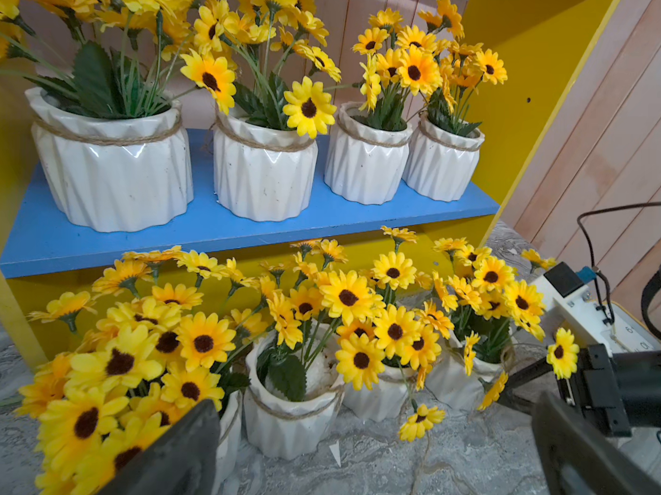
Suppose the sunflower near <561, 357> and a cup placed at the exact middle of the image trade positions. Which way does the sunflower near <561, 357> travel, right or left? left
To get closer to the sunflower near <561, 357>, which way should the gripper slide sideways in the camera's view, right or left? right
